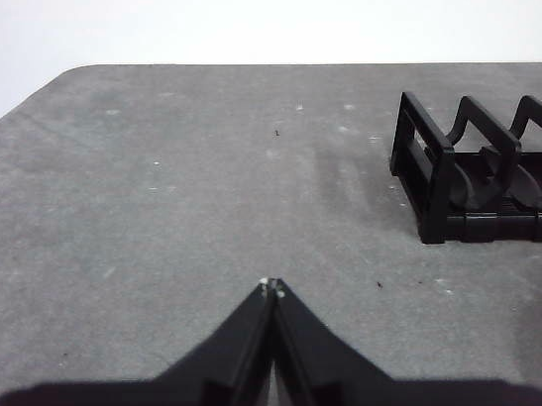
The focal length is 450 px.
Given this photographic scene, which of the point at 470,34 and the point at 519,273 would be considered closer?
the point at 519,273

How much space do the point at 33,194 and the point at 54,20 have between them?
1.420 feet

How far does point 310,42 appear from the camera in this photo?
0.725 metres

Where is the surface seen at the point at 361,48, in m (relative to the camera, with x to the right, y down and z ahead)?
(0.145, -0.250, 0.728)

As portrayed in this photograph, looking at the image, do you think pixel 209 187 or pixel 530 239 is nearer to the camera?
pixel 530 239

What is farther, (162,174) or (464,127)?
(162,174)

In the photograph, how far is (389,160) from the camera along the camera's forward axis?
1.482 feet

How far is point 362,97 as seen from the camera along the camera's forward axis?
60.7cm

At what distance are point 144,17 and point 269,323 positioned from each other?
0.706 meters

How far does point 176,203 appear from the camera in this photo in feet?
1.270

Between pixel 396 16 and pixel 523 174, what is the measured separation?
0.421m

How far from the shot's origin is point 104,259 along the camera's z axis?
32.4cm

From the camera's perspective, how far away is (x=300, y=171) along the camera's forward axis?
1.419 ft

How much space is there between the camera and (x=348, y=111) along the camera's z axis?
565 millimetres

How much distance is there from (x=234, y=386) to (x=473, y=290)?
26.2 centimetres

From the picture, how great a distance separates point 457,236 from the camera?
0.340 m

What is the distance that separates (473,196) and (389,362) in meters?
0.160

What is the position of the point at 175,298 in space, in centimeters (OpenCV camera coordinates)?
(-6.1, 6.2, 29.1)

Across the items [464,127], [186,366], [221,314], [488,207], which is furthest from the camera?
[464,127]

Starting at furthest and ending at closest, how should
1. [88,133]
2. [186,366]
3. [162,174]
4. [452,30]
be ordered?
[452,30], [88,133], [162,174], [186,366]

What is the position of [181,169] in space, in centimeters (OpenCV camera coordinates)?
(-8.7, -3.2, 43.7)

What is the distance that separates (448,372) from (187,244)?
0.194 meters

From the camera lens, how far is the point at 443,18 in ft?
2.295
